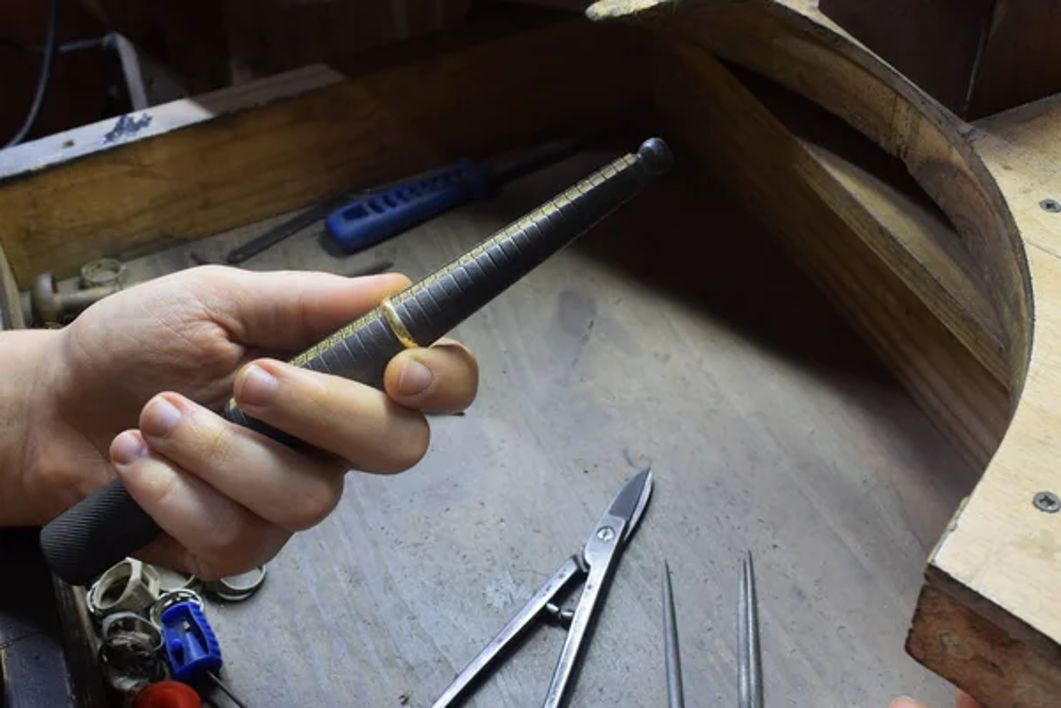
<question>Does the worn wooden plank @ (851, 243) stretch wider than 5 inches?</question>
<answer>No</answer>
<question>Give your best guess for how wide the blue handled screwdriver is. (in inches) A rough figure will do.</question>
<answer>Around 1 inch</answer>
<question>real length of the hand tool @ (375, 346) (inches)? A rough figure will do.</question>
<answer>Around 11 inches</answer>
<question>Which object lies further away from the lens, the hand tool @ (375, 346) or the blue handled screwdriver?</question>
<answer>The blue handled screwdriver</answer>
